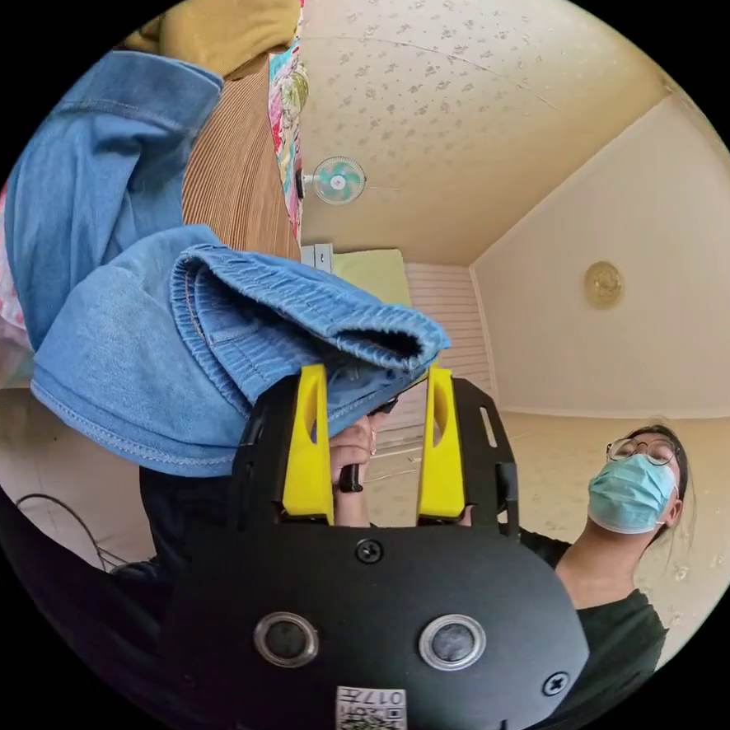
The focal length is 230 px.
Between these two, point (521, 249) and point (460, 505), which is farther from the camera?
point (521, 249)

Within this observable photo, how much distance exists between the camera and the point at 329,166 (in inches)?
54.02

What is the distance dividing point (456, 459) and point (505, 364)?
3.62 meters

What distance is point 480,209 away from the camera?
2.15 meters

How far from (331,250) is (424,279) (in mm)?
1483

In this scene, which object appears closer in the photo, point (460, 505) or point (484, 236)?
point (460, 505)

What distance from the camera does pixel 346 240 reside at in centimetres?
266.3

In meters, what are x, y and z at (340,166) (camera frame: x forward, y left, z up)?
(1.368, 0.209, 1.484)

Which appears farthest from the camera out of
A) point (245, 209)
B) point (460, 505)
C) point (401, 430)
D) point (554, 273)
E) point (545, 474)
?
point (401, 430)

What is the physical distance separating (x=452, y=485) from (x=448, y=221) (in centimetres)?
310.7

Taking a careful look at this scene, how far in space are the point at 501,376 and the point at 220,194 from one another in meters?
3.72

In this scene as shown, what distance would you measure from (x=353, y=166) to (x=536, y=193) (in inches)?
80.83

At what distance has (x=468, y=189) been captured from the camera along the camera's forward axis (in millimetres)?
1860

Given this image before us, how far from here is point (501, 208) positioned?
2090mm

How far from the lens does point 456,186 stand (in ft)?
6.06

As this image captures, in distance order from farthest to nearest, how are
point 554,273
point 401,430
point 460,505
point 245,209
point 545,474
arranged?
point 401,430 → point 554,273 → point 545,474 → point 245,209 → point 460,505

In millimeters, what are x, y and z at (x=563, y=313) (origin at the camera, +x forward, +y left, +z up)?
(1970, -2209, 598)

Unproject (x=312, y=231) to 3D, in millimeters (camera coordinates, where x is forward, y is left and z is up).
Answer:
(2399, 618, 1520)

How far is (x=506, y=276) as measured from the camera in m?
2.75

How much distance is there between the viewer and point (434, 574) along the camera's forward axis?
3.9 cm

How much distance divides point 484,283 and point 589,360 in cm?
199.4

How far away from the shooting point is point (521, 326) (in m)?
2.65
